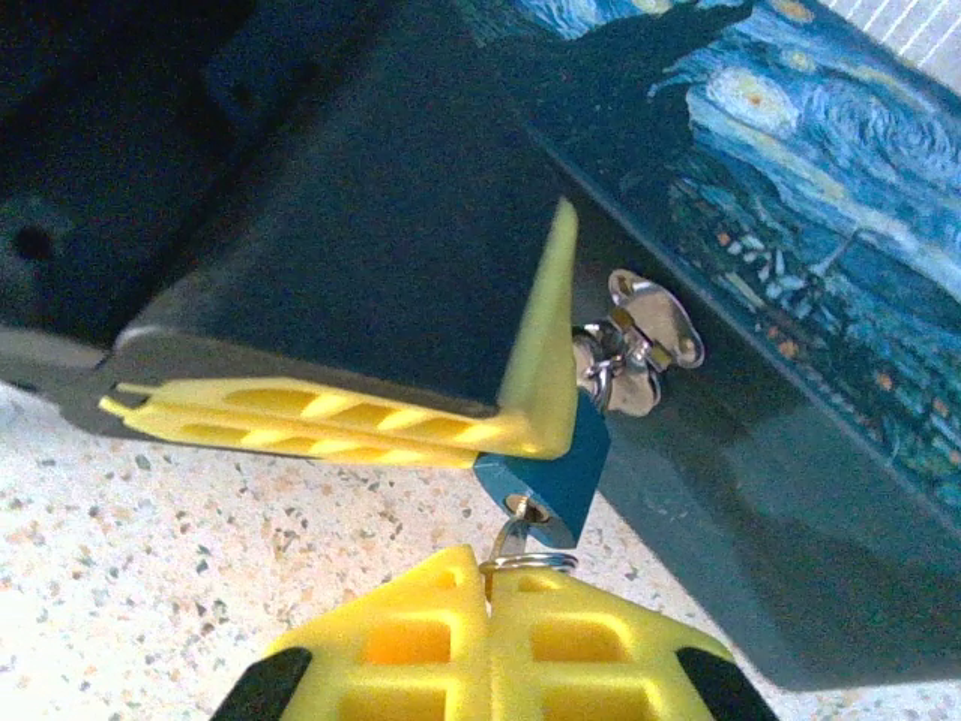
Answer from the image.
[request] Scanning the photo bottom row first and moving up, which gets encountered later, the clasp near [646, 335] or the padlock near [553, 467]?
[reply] The clasp.
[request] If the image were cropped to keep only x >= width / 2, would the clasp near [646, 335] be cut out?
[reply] No.
